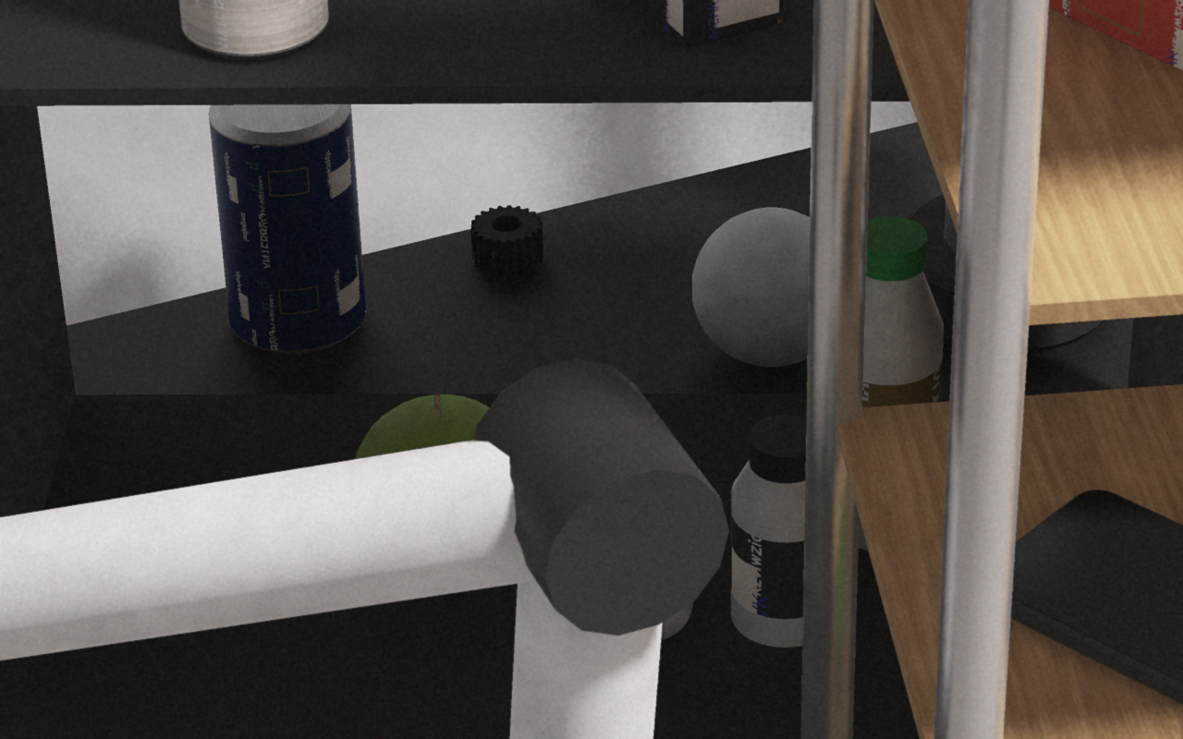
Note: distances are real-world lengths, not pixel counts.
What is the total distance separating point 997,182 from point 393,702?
582 millimetres

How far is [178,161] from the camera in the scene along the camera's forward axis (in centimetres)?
168.1

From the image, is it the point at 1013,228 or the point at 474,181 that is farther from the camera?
the point at 474,181

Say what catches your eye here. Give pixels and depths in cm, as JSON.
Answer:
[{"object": "can", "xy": [289, 224], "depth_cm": 153.2}, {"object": "bottle", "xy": [770, 534], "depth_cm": 134.3}]

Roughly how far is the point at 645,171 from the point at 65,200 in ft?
1.07

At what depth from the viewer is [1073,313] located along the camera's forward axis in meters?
0.87

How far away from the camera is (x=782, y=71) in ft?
3.83

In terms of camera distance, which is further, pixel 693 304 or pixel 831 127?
pixel 693 304

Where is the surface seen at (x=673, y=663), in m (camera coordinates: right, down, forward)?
(0.034, 0.122, 1.368)

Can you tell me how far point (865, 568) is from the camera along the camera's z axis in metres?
1.42

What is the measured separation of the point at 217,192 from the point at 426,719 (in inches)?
12.72

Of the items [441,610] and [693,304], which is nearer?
[441,610]

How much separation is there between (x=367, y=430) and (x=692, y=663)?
22.4cm

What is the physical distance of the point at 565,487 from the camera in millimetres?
879

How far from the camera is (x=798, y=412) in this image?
1.52 m

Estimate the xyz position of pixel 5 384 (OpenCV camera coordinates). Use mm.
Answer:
(-246, 6, 1387)

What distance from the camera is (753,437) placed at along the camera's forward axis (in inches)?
52.80

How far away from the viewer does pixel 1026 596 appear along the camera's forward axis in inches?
42.04
